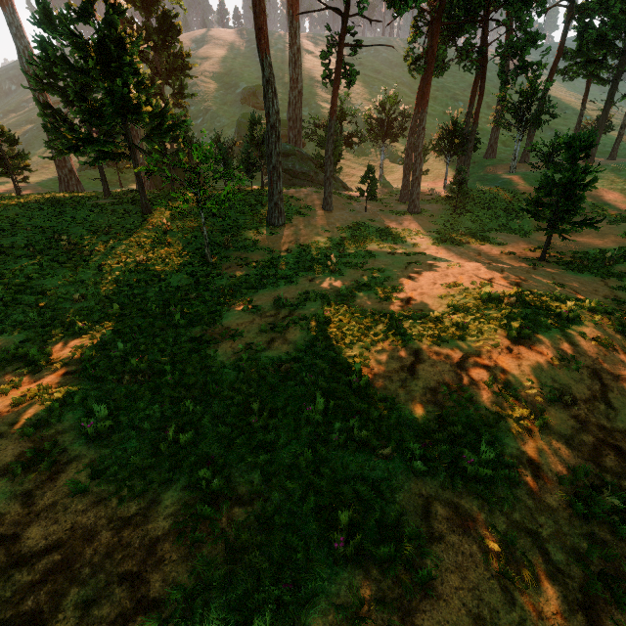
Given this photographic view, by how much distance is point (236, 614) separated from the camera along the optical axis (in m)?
3.85

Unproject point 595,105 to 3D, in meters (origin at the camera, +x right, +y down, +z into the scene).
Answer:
(57.25, -42.17, 63.50)

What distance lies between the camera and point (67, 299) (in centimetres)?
1253

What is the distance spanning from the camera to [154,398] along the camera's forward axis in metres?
7.37

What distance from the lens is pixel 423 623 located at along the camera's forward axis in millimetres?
3854

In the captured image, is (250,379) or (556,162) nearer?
(250,379)

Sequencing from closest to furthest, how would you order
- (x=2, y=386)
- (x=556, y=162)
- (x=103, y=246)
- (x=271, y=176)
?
(x=2, y=386) → (x=103, y=246) → (x=271, y=176) → (x=556, y=162)

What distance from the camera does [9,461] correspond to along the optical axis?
598 cm

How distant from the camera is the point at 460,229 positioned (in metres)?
24.9

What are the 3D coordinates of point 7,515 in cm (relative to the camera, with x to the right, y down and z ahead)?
(-493, 328, 505)

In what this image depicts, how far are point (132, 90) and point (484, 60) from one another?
91.7 ft

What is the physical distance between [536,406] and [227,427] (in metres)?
6.68

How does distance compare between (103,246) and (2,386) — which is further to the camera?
(103,246)

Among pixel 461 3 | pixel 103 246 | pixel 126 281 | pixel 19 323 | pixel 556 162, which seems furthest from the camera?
pixel 556 162

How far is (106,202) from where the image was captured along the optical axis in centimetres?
2005

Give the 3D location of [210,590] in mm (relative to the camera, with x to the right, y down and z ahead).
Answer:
(-1337, 3627, 4094)

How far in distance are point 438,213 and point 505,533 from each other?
85.7ft

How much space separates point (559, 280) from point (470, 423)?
11.3m

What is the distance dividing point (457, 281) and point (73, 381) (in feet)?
44.8

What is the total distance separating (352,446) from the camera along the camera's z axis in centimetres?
594

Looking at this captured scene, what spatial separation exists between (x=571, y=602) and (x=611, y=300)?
12.0m

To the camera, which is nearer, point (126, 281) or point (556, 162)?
point (126, 281)

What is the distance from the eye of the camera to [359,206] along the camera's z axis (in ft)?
90.3
